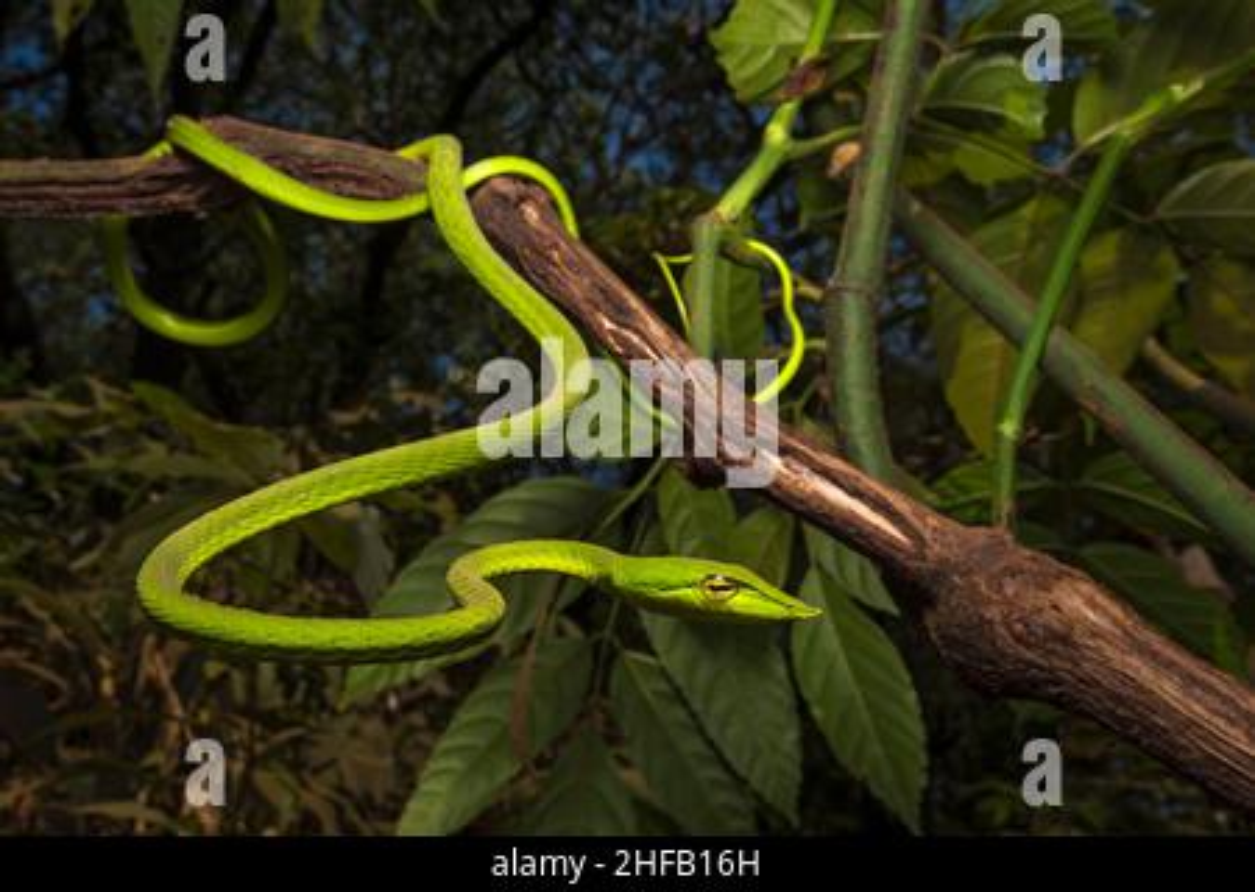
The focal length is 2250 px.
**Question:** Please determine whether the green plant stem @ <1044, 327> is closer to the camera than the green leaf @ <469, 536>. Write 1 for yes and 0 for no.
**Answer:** 1

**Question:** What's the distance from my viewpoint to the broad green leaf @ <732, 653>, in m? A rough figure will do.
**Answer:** 0.58

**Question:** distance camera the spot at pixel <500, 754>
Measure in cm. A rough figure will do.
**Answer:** 60

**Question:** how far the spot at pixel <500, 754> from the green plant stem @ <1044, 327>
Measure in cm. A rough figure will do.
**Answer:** 20

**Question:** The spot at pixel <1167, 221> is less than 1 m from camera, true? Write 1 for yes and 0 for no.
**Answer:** 1

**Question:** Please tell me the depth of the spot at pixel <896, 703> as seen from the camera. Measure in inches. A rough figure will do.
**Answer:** 23

